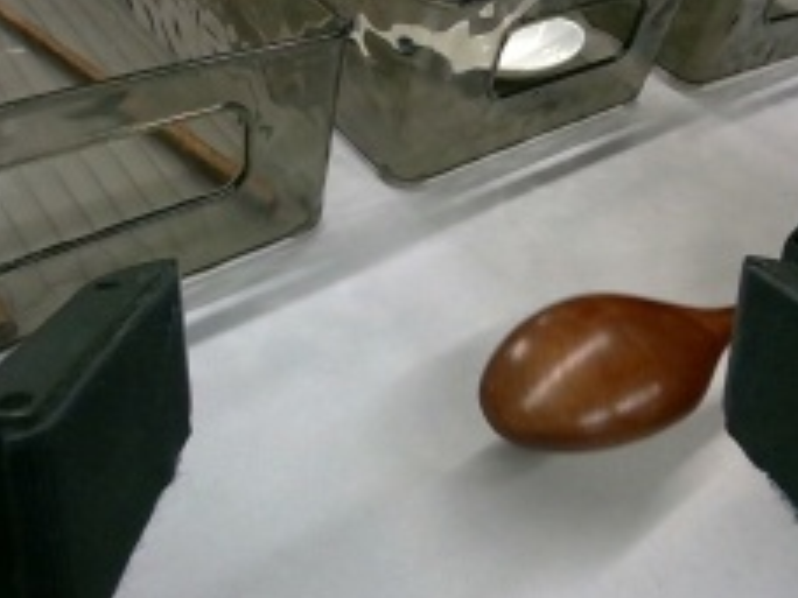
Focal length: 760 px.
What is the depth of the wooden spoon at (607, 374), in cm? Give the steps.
Physical size: about 3.8 cm
Edge pixels: (607, 295), (607, 445)
Size in the image = 445 - 295 = 150 px
Distance from the camera = focal length * physical size / size in the image = 760 * 3.8 / 150 = 19.3 cm
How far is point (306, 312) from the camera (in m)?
0.234
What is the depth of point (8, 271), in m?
0.190
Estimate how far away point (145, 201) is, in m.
0.256
